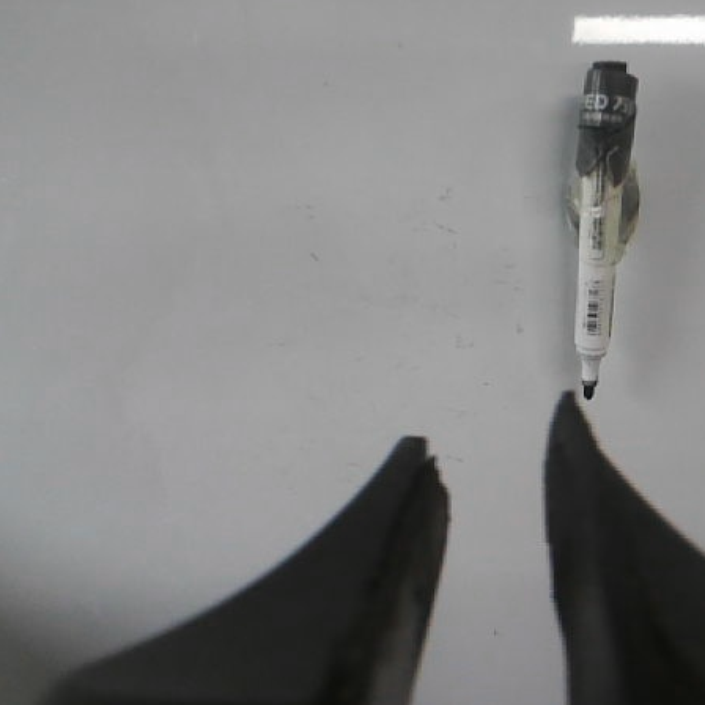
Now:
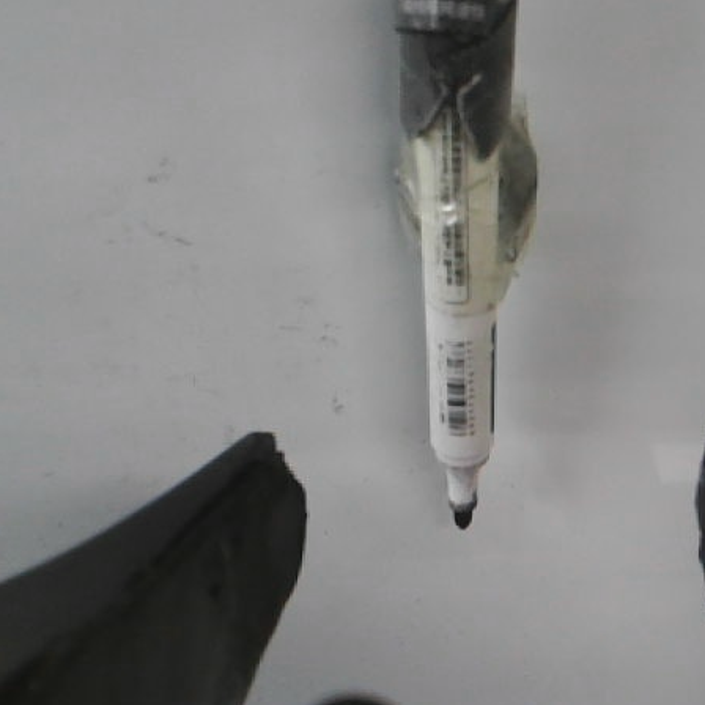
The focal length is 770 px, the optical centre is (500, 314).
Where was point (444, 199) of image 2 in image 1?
[595, 205]
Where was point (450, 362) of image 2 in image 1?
[591, 292]
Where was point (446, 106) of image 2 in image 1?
[600, 160]
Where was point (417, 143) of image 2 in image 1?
[584, 179]
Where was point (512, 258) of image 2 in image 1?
[625, 241]
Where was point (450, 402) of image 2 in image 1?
[589, 315]
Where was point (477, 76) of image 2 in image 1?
[616, 147]
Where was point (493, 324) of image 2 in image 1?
[614, 274]
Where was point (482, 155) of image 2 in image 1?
[615, 184]
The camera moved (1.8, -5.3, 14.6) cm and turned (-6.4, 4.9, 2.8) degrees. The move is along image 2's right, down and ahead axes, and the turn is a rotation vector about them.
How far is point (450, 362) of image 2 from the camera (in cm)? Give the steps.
Same point in image 1: (591, 292)
Lens distortion: small
With the camera's turn undone = (591, 292) rotated by (6.4, -4.9, -2.8) degrees = (522, 203)
Shift in y = 203 − 362 = -159 px
Pixels from centre = 203 − 314 = -111 px
Depth = (focal length × move down − pixels from centre × move ahead) ÷ shift = (770 × (-5.3) − (-111) × 14.6) ÷ (-159) = (-4081 − (-1620.6)) ÷ (-159) = -2460.4 ÷ (-159) = 15.5 cm
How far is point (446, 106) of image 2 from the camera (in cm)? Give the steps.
Same point in image 1: (600, 160)
Lens distortion: small
With the camera's turn undone = (600, 160) rotated by (6.4, -4.9, -2.8) degrees = (526, 66)
Shift in x = 526 − 446 = 80 px
Pixels from centre = 526 − 500 = 26 px
Depth = (focal length × move right − pixels from centre × move ahead) ÷ shift = (770 × 1.8 − 26 × 14.6) ÷ 80 = (1386 − 379.6) ÷ 80 = 1006.4 ÷ 80 = 12.6 cm
